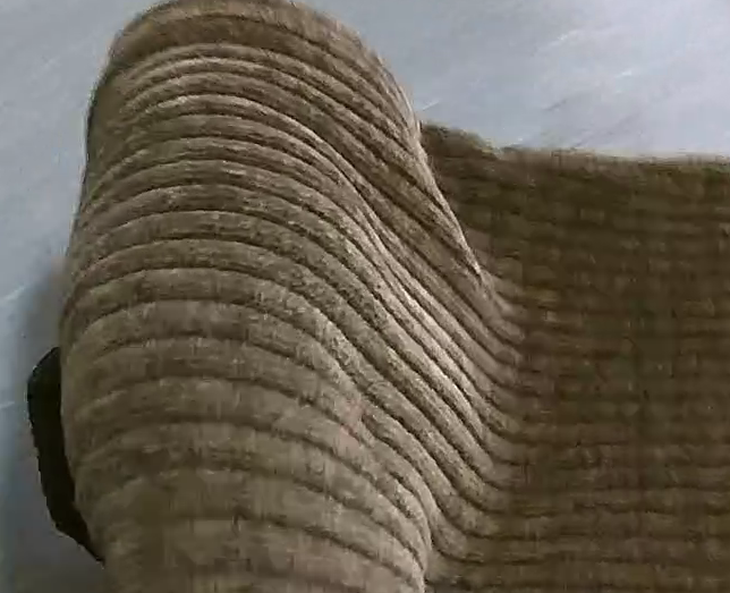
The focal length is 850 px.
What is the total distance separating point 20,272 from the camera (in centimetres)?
26.3

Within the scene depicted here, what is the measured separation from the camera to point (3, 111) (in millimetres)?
290

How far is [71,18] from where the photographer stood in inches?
13.00

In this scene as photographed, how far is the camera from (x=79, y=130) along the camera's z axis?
11.90 inches

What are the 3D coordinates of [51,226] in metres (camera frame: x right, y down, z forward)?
(-0.106, -0.026, 0.277)

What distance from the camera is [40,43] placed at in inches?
12.39

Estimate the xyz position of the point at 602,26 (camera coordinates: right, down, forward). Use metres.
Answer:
(0.172, -0.198, 0.576)

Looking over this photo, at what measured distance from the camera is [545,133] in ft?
1.51

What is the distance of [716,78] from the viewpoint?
25.33 inches

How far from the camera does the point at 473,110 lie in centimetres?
43.5

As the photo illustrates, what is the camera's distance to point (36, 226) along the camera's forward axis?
27.3 cm

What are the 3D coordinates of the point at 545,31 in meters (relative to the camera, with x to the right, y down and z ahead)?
(0.118, -0.174, 0.525)
